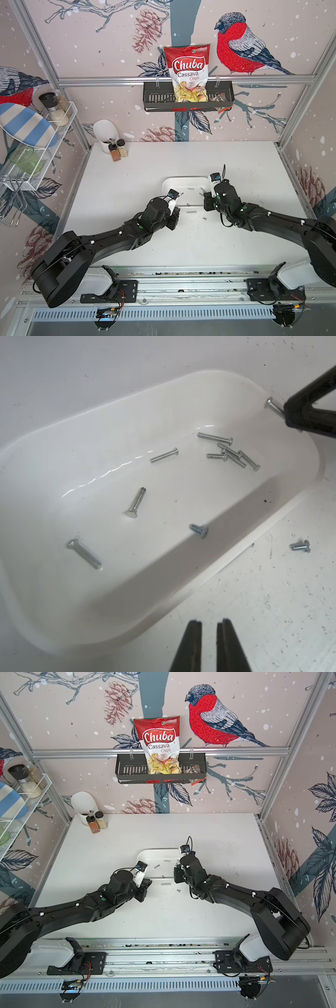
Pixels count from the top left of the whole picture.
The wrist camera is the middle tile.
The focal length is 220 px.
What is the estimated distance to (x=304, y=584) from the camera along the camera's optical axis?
0.180 meters

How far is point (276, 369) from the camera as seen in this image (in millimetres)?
343

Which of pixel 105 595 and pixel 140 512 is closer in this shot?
pixel 105 595

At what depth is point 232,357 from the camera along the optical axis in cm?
36.2

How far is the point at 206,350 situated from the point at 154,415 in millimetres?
226

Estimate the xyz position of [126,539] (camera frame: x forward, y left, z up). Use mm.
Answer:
(212, 36, -31)

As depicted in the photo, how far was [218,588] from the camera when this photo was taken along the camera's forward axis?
18.5 cm

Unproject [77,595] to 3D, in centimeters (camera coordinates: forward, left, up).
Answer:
(19.2, 7.0, -6.9)

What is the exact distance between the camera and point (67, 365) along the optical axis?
356 millimetres

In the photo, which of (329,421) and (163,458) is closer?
(329,421)

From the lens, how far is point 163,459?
25.5 cm

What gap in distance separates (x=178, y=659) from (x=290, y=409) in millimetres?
141

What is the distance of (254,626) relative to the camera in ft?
0.553

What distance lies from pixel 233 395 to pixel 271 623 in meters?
0.219

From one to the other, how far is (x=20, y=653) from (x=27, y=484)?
0.120m

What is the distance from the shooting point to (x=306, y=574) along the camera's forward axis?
0.604 feet

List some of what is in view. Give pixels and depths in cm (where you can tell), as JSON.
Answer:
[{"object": "held screw", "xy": [272, 403]}, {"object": "short screw", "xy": [300, 546], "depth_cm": 19.5}]
